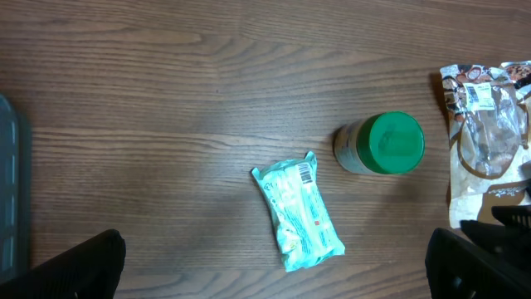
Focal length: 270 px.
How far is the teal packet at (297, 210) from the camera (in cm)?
31.0
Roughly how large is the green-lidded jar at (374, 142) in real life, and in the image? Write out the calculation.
True size ~ 9.9 cm
Opposite edges: (334, 142), (424, 142)
Size in the image = 424 - 334 = 90 px
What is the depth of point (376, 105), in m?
0.368
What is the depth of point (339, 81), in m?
0.360
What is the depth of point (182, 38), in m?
0.324
